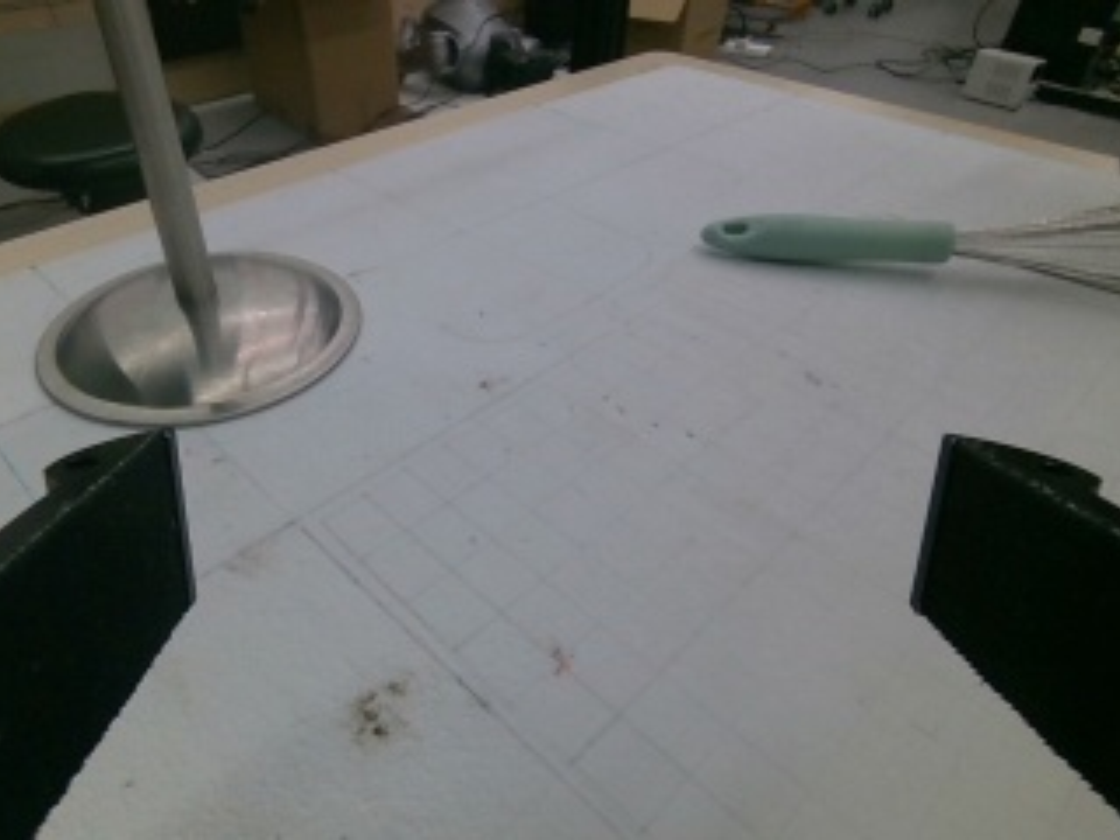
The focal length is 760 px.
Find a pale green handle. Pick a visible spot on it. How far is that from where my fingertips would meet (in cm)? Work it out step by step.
Where the fingertips would meet: at (545, 462), depth: about 11.2 cm
Pale green handle: at (761, 236), depth: about 41.1 cm
Forward = object depth - fingertip depth = 41.1 - 11.2 = 29.9 cm
Right of the fingertips: about 14.6 cm
Down from the fingertips: about -10.5 cm
Distance = sqrt(forward^2 + right^2 + down^2) = sqrt(29.9^2 + 14.6^2 + (-10.5)^2) = 34.9 cm
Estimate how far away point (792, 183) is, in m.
0.509
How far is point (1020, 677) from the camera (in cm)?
7.8
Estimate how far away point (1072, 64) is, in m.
2.646
